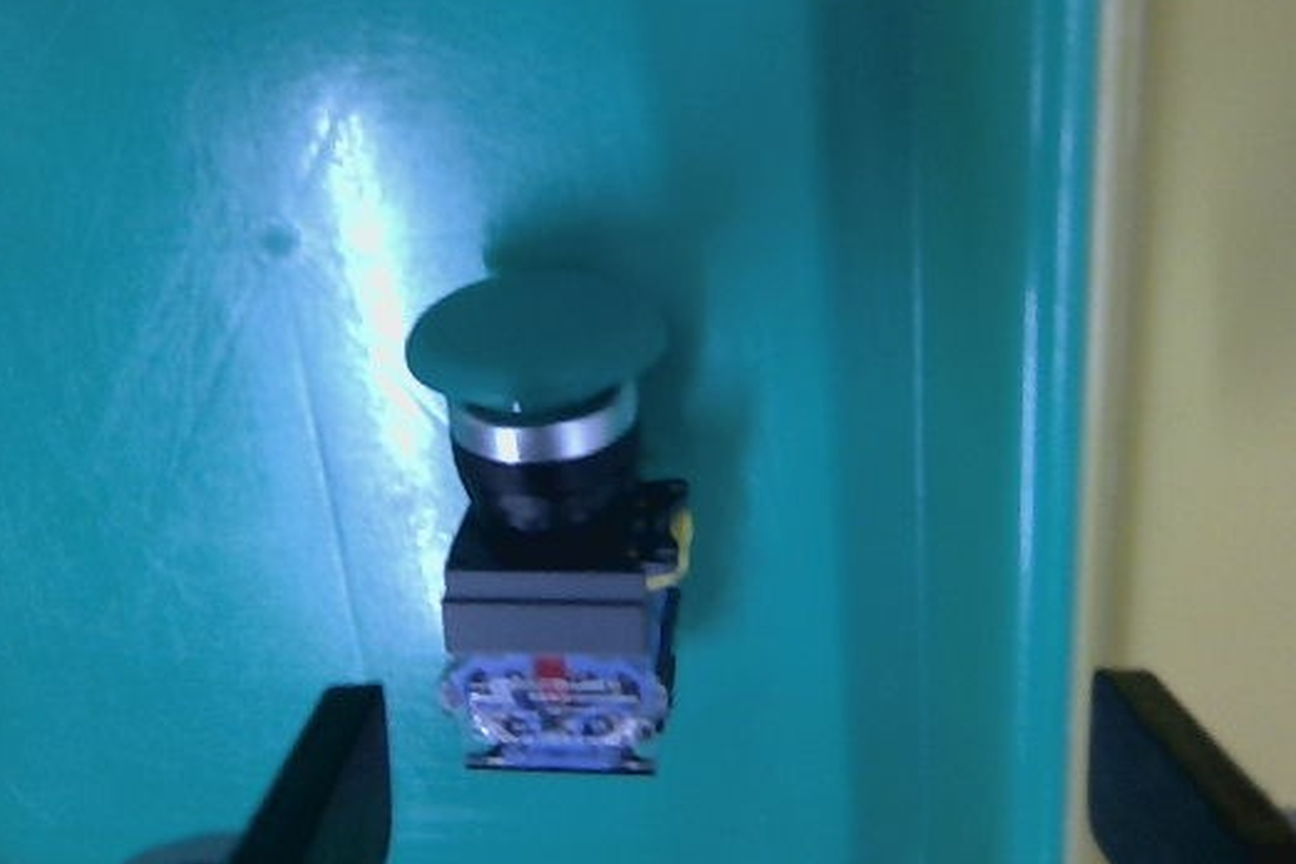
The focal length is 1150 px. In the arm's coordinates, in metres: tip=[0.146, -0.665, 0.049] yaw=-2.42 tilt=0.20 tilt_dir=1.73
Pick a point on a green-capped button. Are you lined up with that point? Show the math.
Green-capped button: at (532, 343)
Spot straight below the gripper: (740, 538)
Error right in the image ≈ -0.030 m
Error up in the image ≈ 0.045 m
Image right, in the arm's axes = (cos(yaw), sin(yaw)) = (cos(-2.42), sin(-2.42)) = (-0.751, -0.661)
Image up, in the arm's axes = (-sin(yaw), cos(yaw)) = (0.661, -0.751)
Move = error right * image right + error up * image up = -0.030 * (-0.751, -0.661) + 0.045 * (0.661, -0.751) = (0.052, -0.014) m
New position = tip + move = (0.146, -0.665) + (0.052, -0.014) = (0.198, -0.679) m
Length of the move = sqrt(0.052^2 + (-0.014)^2) = 0.054 m
Lined up (within 0.02 m)? 0.054 >= 0.02, so no
